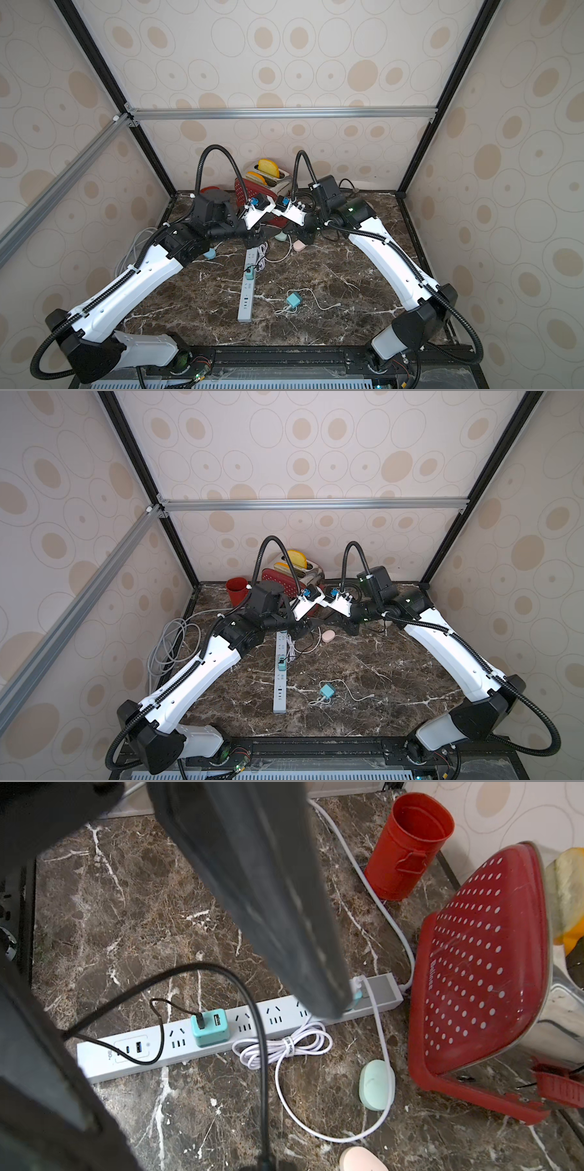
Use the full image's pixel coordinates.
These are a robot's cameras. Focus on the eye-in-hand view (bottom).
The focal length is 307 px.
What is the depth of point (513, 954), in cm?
28.7
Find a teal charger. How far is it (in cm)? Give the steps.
Pixel: (209, 1028)
Opposite edges: (193, 1032), (227, 1023)
Size in the image = √((227 − 193)² + (1032 − 1023)²) = 35 px
Physical size ≈ 4.0 cm
Depth = focal length × physical size / size in the image = 307 × 4.0 / 35 = 35.1 cm
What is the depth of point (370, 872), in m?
0.526
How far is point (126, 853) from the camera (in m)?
0.527
